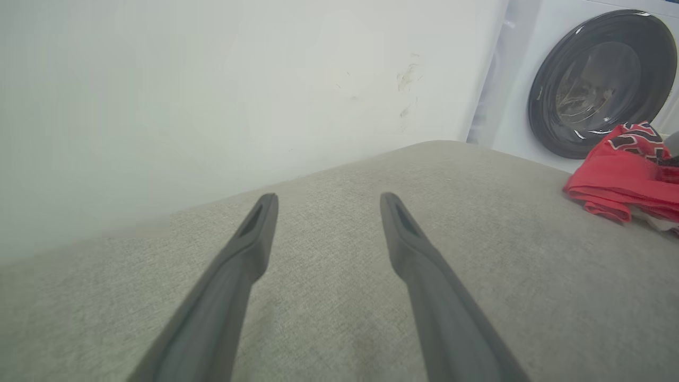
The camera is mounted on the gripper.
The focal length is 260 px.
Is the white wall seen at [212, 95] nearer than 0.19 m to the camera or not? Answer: no
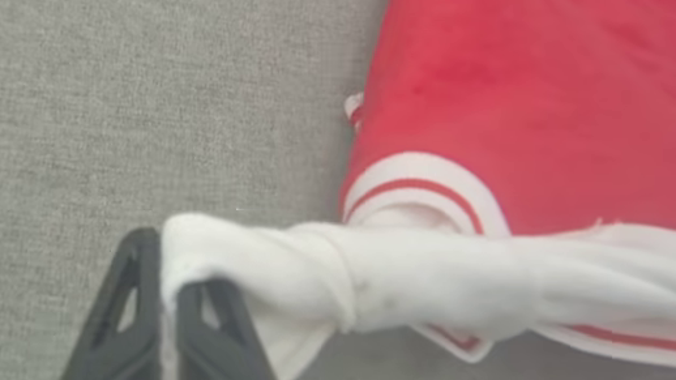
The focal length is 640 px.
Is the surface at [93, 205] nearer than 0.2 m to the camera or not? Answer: yes
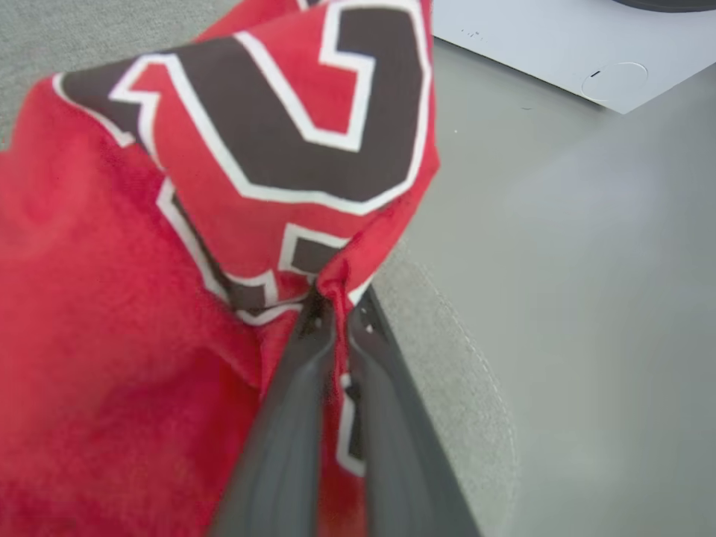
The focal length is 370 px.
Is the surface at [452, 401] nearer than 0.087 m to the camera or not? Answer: no
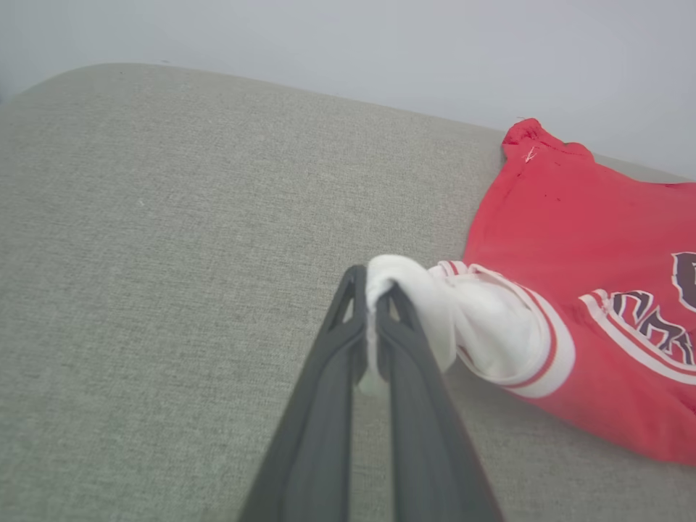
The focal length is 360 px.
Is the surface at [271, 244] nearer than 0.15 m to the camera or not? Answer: no
